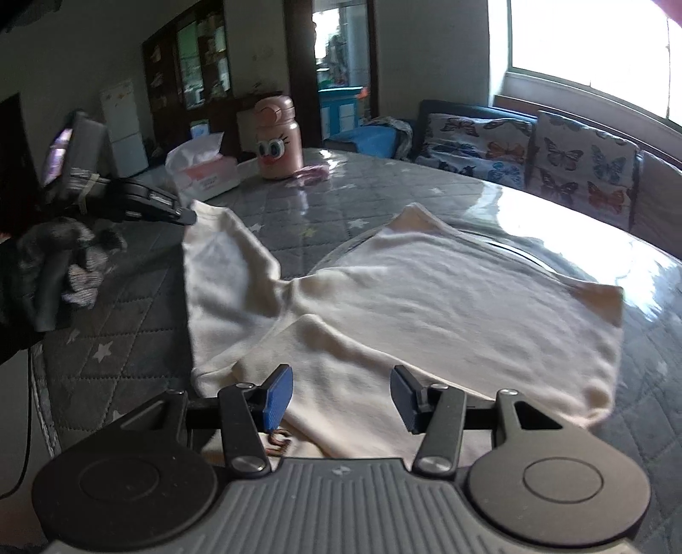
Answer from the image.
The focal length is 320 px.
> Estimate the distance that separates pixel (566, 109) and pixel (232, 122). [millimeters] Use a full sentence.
Going straight from pixel (566, 109) to pixel (232, 122) covers 3033 millimeters.
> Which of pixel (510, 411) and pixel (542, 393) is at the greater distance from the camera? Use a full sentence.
For pixel (510, 411) versus pixel (542, 393), the deeper object is pixel (542, 393).
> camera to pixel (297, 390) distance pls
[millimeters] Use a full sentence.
In this image, the depth of pixel (297, 390) is roughly 196 millimeters.
